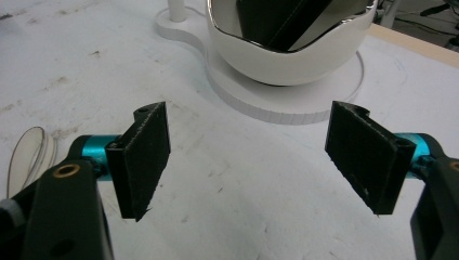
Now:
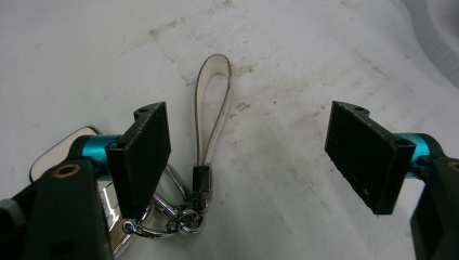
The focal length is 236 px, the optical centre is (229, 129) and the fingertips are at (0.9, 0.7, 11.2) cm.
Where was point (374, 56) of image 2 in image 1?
[174, 96]
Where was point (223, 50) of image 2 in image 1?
[53, 119]
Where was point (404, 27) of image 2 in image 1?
[199, 70]
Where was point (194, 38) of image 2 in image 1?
[28, 115]
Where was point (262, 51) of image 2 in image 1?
[87, 113]
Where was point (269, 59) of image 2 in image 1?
[92, 117]
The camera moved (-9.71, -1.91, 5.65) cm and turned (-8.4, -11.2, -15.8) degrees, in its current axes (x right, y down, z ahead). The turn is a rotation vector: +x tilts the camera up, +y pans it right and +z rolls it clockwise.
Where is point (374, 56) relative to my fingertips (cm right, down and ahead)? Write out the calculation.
Match in image 1: (174, 96)
Lens distortion: small
Corrected for the turn = (174, 96) rotated by (8.4, 11.2, 15.8) degrees = (235, 53)
Disparity in x = 235 - 374 = -139 px
Pixels from centre = 235 - 229 = 6 px
Depth = (focal length * move right - pixels from centre * move ahead) / disparity = (236 * (-9.71) - 6 * 5.65) / (-139) = (-2291.56 - 33.9) / (-139) = -2325.46 / (-139) = 16.7 cm
Right of the camera = (x - centre x) * depth / focal length = (374 - 229) * 16.7 / 236 = 10.3 cm
Down from the camera = (y - centre y) * depth / focal length = (56 - 129) * 16.7 / 236 = -5.2 cm
From the fingertips = (right, down, depth) - fingertips = (10.3, -5.2, 16.7) - (0.9, 0.7, 11.2) = (9.4, -5.9, 5.5) cm
Between the fingers? no
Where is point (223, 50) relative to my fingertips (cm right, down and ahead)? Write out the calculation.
Match in image 1: (53, 119)
Lens distortion: small
Corrected for the turn = (53, 119) rotated by (8.4, 11.2, 15.8) degrees = (125, 49)
Disparity in x = 125 - 223 = -98 px
Pixels from centre = 125 - 229 = -104 px
Depth = (focal length * move right - pixels from centre * move ahead) / disparity = (236 * (-9.71) - (-104) * 5.65) / (-98) = (-2291.56 - (-587.6)) / (-98) = -1703.96 / (-98) = 17.4 cm
Right of the camera = (x - centre x) * depth / focal length = (223 - 229) * 17.4 / 236 = -0.4 cm
Down from the camera = (y - centre y) * depth / focal length = (50 - 129) * 17.4 / 236 = -5.8 cm
From the fingertips = (right, down, depth) - fingertips = (-0.4, -5.8, 17.4) - (0.9, 0.7, 11.2) = (-1.3, -6.5, 6.2) cm
Between the fingers? no
